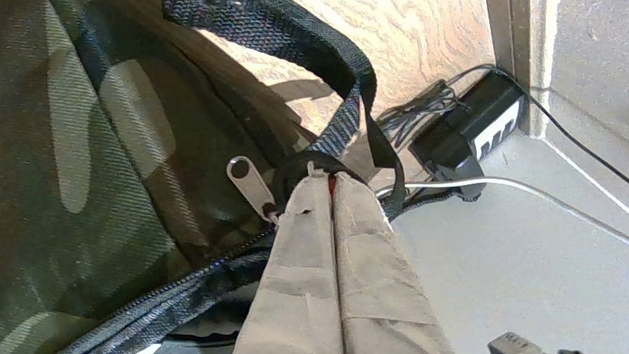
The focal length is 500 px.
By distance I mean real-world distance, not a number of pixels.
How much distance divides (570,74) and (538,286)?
15.36 inches

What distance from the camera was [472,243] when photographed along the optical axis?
2.791ft

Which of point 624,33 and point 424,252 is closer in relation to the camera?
point 624,33

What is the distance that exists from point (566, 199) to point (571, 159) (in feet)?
0.212

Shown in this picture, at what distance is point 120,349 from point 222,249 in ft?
0.169

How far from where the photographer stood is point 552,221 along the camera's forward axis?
816mm

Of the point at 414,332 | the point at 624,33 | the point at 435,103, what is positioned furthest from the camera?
the point at 435,103

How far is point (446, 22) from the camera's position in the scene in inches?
20.69

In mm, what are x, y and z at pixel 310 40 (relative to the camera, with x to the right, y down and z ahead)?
(-2, -53, 200)

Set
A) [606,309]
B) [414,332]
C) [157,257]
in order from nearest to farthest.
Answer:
[414,332] → [157,257] → [606,309]

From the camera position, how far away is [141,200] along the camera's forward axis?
17.3 cm

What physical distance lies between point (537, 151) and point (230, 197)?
2.569 ft

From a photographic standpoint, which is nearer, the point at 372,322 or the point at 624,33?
the point at 372,322

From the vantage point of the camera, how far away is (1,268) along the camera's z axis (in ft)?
0.621

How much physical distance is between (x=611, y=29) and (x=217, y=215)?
37.5 centimetres

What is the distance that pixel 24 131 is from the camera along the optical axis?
0.195 meters

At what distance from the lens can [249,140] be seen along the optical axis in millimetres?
190

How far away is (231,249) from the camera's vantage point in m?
0.167

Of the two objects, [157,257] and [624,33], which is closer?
[157,257]

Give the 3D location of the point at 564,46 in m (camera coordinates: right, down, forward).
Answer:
(0.234, -0.122, 0.495)

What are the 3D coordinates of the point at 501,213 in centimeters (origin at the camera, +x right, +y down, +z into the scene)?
(30.7, 6.2, 84.7)

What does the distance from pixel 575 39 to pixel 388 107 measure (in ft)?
0.639

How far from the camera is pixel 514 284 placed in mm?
807
